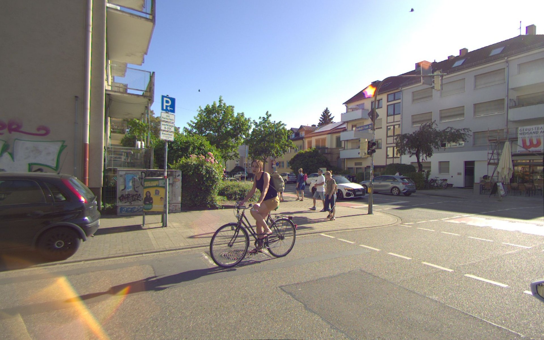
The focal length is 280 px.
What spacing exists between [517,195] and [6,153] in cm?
2763

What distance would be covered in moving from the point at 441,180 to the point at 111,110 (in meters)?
29.0

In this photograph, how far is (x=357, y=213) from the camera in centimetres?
1056

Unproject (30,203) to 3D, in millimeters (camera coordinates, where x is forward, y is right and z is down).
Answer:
(4478, -3911, 492)

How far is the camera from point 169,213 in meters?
9.19

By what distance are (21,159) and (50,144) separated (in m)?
0.77

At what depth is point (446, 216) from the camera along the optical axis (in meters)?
10.1

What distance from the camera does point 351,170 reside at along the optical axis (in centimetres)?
4347

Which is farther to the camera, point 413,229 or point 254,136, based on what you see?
point 254,136

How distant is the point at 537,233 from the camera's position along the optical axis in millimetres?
7378

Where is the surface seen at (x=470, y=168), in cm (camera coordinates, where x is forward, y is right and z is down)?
(3124, 2201, -37)

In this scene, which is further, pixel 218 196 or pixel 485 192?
pixel 485 192

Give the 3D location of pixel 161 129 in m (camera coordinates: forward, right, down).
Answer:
(7.43, -3.01, -1.09)

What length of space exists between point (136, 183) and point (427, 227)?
29.7ft

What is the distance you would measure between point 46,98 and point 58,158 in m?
1.69

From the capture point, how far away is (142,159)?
10353 mm

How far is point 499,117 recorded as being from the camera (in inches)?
1053

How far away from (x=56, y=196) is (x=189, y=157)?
5691mm

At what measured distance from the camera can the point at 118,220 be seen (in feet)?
26.0

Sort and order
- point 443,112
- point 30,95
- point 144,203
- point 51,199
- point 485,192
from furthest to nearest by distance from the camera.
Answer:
point 443,112, point 485,192, point 30,95, point 144,203, point 51,199

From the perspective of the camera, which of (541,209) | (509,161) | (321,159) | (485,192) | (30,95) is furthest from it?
(321,159)

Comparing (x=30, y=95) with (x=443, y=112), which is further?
(x=443, y=112)

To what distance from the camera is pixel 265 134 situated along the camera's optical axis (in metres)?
43.3
